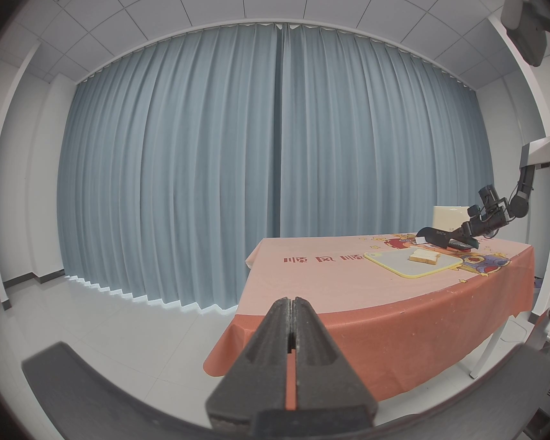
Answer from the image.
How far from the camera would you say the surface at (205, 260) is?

The depth is 53.0 inches.

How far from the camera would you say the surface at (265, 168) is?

The depth is 47.7 inches.

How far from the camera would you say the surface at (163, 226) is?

The depth is 50.4 inches.

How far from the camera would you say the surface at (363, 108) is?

The depth is 46.7 inches.

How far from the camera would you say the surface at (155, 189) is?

The depth is 49.0 inches.

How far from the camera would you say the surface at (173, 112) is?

The depth is 46.5 inches.

